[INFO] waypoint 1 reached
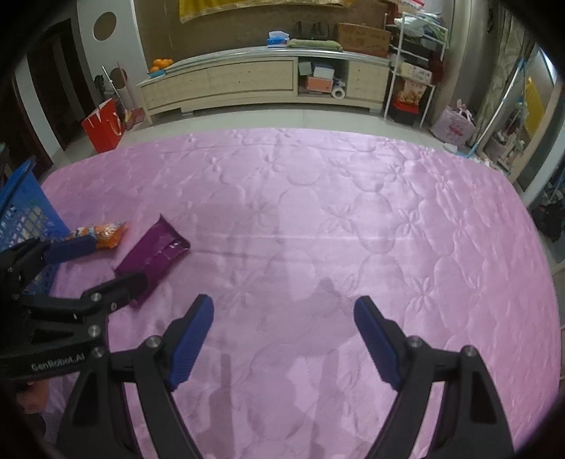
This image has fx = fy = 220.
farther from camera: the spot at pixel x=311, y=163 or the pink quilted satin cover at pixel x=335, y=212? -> The spot at pixel x=311, y=163.
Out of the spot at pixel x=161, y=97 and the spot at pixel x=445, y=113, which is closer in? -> The spot at pixel x=445, y=113.
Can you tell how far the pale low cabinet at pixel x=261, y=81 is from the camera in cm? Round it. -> 108 cm.
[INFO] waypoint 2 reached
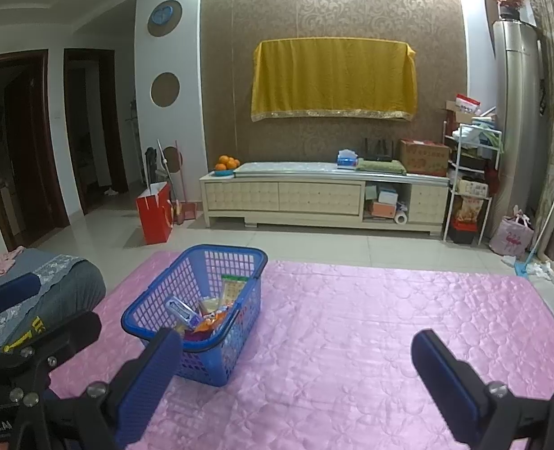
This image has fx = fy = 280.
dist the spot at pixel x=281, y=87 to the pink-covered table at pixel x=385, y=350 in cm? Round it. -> 184 cm.
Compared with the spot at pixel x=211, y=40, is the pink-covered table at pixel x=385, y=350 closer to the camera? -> Yes.
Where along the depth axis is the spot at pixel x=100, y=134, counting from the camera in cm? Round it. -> 323 cm.
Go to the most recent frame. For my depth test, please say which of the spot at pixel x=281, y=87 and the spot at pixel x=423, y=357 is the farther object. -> The spot at pixel x=281, y=87.
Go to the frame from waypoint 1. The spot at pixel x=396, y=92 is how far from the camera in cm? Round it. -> 101 cm.
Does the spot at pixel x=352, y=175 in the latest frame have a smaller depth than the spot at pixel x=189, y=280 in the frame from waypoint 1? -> No.
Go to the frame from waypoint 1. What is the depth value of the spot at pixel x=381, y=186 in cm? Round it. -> 22 cm.
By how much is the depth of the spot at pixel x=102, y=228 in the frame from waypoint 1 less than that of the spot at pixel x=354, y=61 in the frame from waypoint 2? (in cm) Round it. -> 145 cm.
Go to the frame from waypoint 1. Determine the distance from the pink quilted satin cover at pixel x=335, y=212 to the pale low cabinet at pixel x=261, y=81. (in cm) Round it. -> 132 cm.
